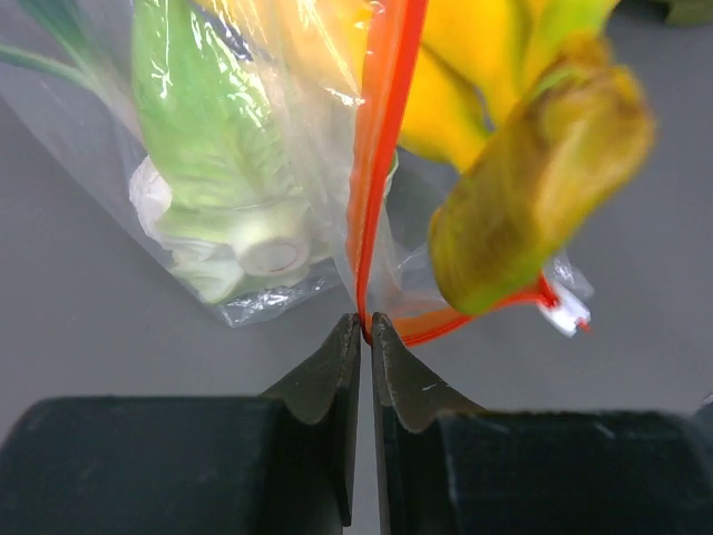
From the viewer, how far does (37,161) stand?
11.09 inches

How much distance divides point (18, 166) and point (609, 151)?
34.1 centimetres

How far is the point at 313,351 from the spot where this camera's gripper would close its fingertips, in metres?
0.10

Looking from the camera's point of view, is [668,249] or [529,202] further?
[668,249]

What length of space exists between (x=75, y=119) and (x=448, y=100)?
0.29 m

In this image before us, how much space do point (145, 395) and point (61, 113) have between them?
20.9cm

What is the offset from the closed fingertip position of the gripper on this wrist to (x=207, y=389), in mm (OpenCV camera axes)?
(-87, 48, 92)

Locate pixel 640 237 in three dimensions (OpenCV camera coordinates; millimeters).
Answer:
(168, -18, 261)

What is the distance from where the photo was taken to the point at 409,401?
3.06 inches

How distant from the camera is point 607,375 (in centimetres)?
24.0

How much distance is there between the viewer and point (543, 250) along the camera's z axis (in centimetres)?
7.7

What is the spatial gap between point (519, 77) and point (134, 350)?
0.790ft

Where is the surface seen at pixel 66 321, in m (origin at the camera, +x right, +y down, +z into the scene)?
(-0.174, 0.031, 0.253)

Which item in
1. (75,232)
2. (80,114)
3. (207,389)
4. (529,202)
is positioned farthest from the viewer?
(80,114)

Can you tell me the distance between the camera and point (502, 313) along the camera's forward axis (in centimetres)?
25.1

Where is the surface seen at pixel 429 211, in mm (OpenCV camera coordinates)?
(41, -35, 267)

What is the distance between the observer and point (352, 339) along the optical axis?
11.9 centimetres

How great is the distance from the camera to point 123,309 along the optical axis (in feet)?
0.83

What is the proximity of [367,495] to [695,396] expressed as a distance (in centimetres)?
18.8

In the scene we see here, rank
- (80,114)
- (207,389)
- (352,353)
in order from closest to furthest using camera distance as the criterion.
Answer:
(352,353), (207,389), (80,114)

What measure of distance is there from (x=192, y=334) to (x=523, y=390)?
0.620 feet

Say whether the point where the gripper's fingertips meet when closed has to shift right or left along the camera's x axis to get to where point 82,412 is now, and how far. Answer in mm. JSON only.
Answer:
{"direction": "left", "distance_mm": 23}

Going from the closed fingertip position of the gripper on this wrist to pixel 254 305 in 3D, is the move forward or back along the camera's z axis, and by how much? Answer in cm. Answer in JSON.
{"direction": "forward", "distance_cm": 9.8}

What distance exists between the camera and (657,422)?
1.29 inches

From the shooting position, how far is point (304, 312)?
0.25m

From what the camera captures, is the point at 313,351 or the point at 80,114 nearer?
the point at 313,351

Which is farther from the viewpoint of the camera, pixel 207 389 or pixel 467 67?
pixel 207 389
